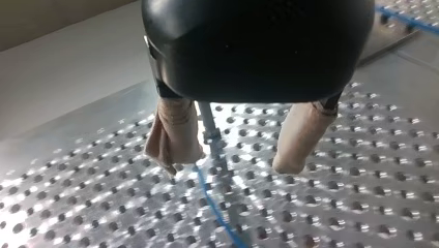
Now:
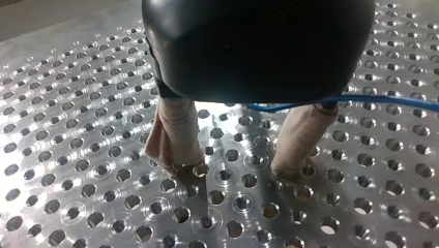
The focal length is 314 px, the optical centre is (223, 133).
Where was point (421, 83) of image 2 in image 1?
[409, 194]
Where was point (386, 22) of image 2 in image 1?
[367, 116]
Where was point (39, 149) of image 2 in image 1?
out of view
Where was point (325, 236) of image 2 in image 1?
out of view
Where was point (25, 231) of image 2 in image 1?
out of view
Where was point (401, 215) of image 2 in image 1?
out of view
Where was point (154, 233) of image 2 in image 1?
out of view
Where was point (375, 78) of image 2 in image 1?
[361, 188]
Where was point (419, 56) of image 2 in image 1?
[404, 159]
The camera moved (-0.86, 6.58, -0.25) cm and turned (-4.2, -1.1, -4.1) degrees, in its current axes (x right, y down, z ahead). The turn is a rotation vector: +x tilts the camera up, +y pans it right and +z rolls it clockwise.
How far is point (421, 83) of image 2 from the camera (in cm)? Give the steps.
Same point in image 1: (409, 194)
Lens distortion: small
With the camera's turn undone = (409, 194) rotated by (4.2, 1.1, 4.1) degrees = (411, 184)
Disparity in y = 184 - 83 = 101 px
Pixels from centre = 184 - 133 = 51 px
Depth = (focal length * move down - pixels from centre * move ahead) / disparity = (314 * 6.58 - 51 * (-0.25)) / 101 = (2066.12 - (-12.75)) / 101 = 2078.87 / 101 = 20.6 cm
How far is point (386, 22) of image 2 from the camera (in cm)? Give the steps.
Same point in image 1: (367, 116)
Lens distortion: small
With the camera's turn undone = (367, 116) rotated by (4.2, 1.1, 4.1) degrees = (377, 103)
Disparity in y = 103 - 22 = 81 px
Pixels from centre = 103 - 133 = -30 px
Depth = (focal length * move down - pixels from centre * move ahead) / disparity = (314 * 6.58 - (-30) * (-0.25)) / 81 = (2066.12 - 7.5) / 81 = 2058.62 / 81 = 25.4 cm
